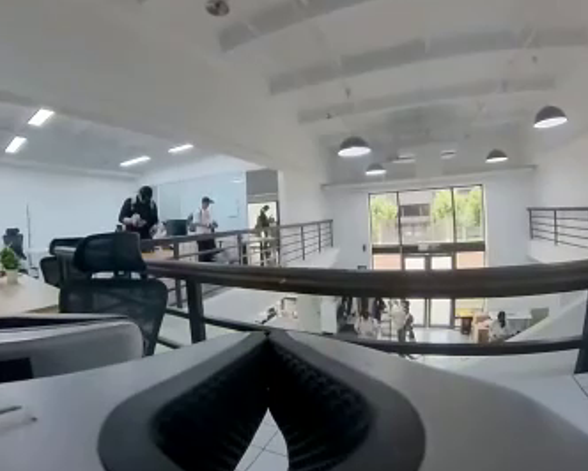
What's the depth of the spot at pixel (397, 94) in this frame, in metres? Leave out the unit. 4.60
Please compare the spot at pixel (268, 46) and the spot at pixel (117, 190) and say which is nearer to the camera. spot at pixel (268, 46)
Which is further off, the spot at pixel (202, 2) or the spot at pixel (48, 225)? spot at pixel (48, 225)
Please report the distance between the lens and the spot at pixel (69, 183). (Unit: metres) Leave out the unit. 4.94
